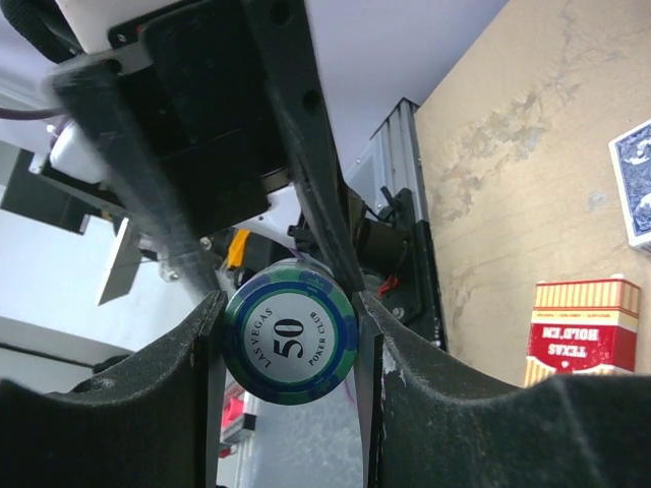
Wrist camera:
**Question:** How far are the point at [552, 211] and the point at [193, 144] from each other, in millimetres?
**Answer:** 324 millimetres

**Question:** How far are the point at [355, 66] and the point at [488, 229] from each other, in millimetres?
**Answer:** 367 millimetres

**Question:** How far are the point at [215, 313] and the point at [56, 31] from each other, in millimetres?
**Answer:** 184 millimetres

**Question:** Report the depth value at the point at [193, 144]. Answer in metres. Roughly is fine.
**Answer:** 0.19 metres

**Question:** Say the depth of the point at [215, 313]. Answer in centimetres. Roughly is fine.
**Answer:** 11 centimetres

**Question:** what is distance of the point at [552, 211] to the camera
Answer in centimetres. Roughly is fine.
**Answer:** 39 centimetres

